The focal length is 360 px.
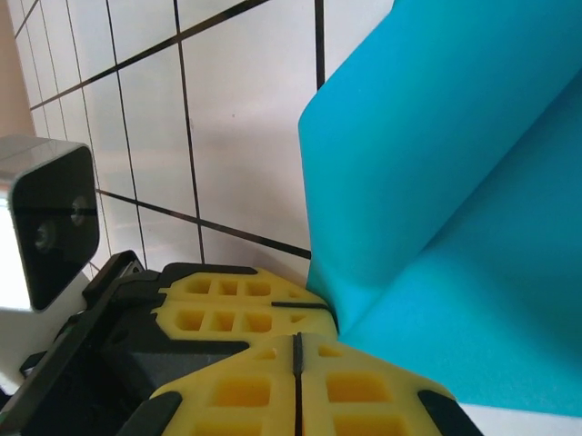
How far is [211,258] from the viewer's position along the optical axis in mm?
210

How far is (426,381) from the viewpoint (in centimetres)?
6.6

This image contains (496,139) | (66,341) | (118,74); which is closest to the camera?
(496,139)

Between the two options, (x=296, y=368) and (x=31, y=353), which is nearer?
(x=296, y=368)

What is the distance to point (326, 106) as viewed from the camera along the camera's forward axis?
4.75 inches

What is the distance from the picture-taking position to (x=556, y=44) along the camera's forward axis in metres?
0.075

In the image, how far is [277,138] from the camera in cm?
14.7

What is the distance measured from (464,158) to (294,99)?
6.8cm

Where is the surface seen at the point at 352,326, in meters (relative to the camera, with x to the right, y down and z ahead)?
(0.023, 0.039, 0.132)

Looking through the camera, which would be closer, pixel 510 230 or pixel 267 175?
pixel 510 230

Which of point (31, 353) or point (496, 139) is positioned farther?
point (31, 353)

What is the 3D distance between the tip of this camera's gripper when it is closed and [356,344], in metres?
0.049

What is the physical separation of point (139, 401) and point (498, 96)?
142mm

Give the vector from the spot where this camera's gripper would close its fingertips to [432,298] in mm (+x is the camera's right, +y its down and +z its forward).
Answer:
(41, -11, 15)

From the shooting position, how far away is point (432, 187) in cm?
10.0

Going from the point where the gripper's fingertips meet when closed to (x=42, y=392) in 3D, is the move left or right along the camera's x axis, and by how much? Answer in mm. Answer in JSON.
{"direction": "left", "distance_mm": 71}

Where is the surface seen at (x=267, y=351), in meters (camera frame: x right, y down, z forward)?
(-0.005, 0.029, 0.080)

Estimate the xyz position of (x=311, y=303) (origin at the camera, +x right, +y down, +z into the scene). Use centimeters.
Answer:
(0.8, 3.1, 13.6)

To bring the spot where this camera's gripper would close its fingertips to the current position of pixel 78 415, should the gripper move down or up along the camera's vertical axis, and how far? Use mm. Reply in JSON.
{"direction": "down", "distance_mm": 23}

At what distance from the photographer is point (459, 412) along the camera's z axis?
0.057 m

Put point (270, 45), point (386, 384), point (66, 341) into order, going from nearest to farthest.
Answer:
point (386, 384) → point (66, 341) → point (270, 45)

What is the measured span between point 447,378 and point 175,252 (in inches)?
7.48

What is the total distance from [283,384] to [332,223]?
70 millimetres

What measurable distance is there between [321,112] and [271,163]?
3.8 centimetres

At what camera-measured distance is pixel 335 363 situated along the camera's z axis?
73 mm

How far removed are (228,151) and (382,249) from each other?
94mm

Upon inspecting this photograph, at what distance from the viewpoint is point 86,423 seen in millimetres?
108
